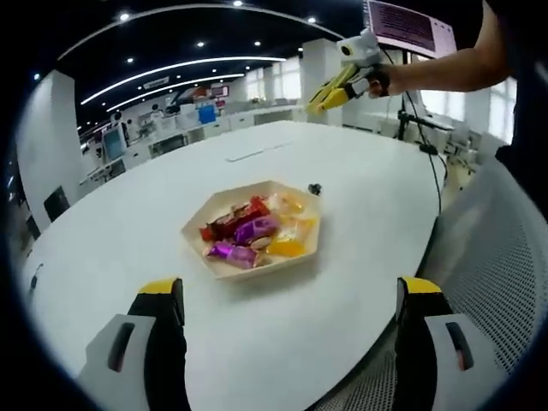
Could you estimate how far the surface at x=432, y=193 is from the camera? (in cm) about 33.9 cm
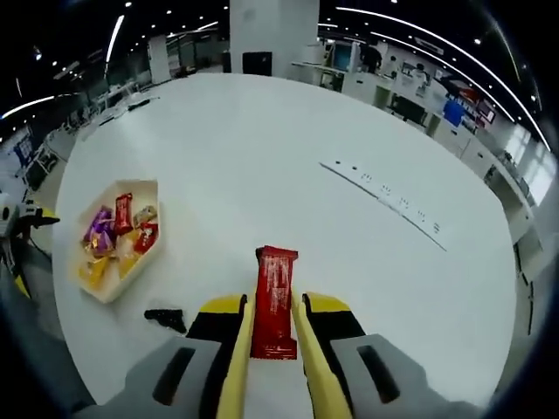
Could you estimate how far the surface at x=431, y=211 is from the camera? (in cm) about 26.8 cm
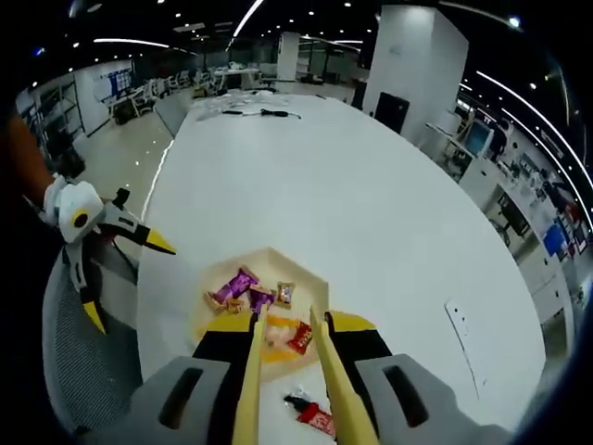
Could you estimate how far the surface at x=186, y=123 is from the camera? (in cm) about 78.4 cm
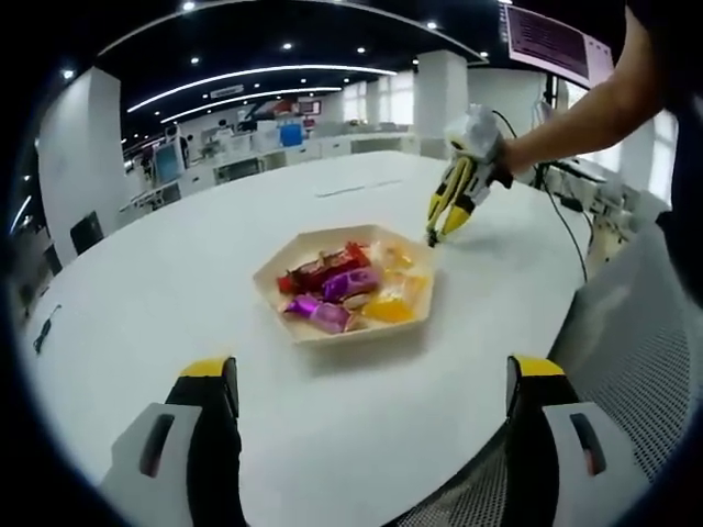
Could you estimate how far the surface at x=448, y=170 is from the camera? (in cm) about 35.5 cm
